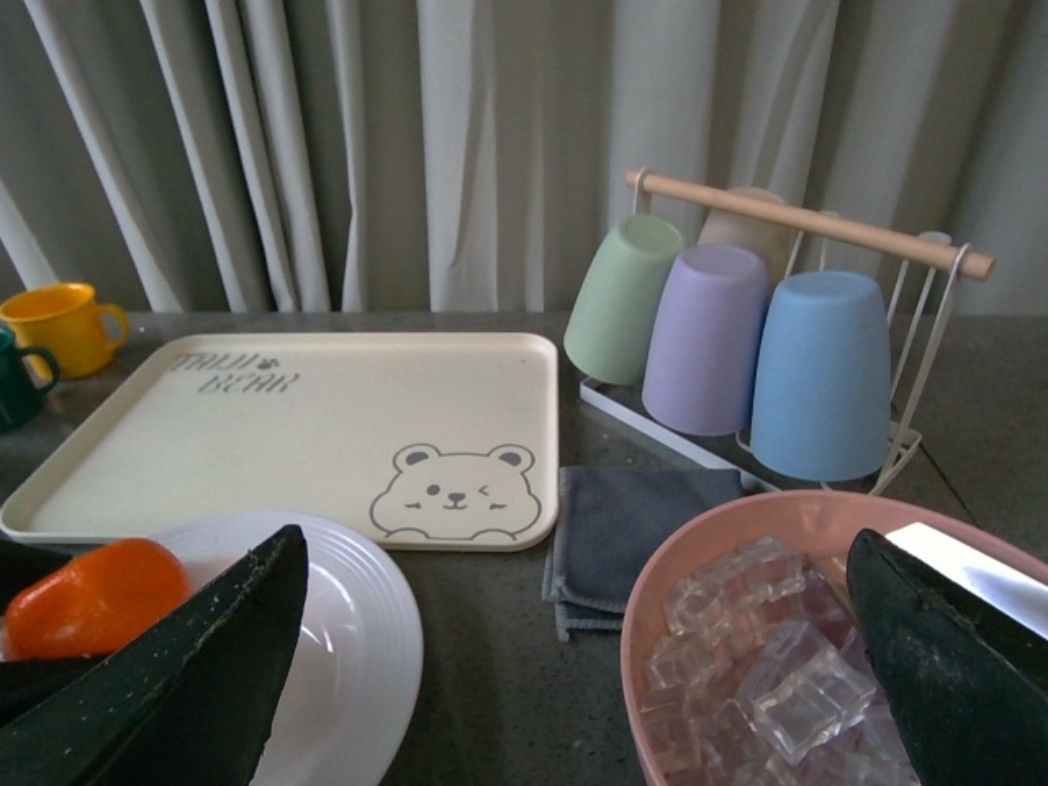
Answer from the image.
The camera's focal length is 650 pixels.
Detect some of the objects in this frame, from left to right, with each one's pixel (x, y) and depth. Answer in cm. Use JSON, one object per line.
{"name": "green cup", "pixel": [20, 397], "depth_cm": 53.9}
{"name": "yellow mug", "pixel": [84, 334], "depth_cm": 58.9}
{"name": "white plate", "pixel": [344, 711], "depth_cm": 30.4}
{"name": "cream tray", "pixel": [402, 441], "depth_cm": 50.6}
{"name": "green cup", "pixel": [608, 333], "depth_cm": 44.4}
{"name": "dark gray cloth", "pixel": [611, 521], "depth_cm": 41.1}
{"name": "clear ice cube", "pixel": [683, 659], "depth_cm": 26.9}
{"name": "clear ice cube", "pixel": [703, 611], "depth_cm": 28.1}
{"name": "purple cup", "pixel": [706, 333], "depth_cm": 37.9}
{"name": "clear ice cube", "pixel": [729, 573], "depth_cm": 29.1}
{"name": "clear ice cube", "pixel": [780, 573], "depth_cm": 29.2}
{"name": "pink bowl", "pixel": [821, 524], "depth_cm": 30.5}
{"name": "blue cup", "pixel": [822, 390], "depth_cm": 34.7}
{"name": "clear ice cube", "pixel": [822, 606], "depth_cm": 29.1}
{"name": "clear ice cube", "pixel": [824, 696], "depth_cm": 25.3}

